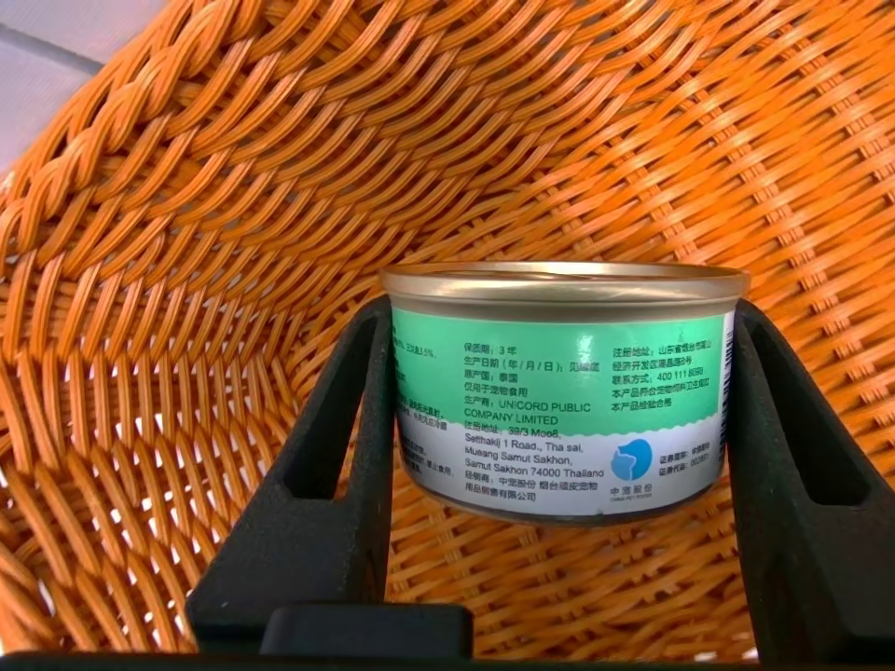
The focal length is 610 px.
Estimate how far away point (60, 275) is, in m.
0.141
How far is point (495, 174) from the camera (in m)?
0.160
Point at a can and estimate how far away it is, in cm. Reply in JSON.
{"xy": [562, 357], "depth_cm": 9.1}
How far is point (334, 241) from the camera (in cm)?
16.5
